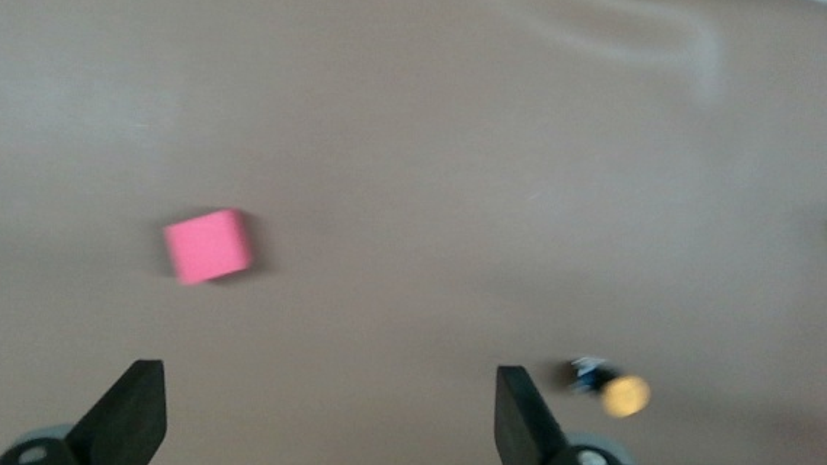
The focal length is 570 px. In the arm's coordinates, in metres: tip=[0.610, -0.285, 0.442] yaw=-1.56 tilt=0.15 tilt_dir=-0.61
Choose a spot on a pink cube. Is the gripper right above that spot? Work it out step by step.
Pink cube: at (208, 246)
Spot straight below the gripper: (321, 256)
Gap right in the picture: about -0.111 m
Gap up in the picture: about 0.017 m
Picture right, in the arm's axes = (cos(yaw), sin(yaw)) = (cos(-1.56), sin(-1.56)) = (0.011, -1.000)
Picture up, in the arm's axes = (-sin(yaw), cos(yaw)) = (1.000, 0.011)
Move = gap right * picture right + gap up * picture up = -0.111 * (0.011, -1.000) + 0.017 * (1.000, 0.011) = (0.016, 0.111) m
Target = tip + move = (0.610, -0.285) + (0.016, 0.111) = (0.626, -0.174) m
Length of the move = sqrt(0.016^2 + 0.111^2) = 0.112 m
Lined up (within 0.02 m)? 0.112 >= 0.02, so no
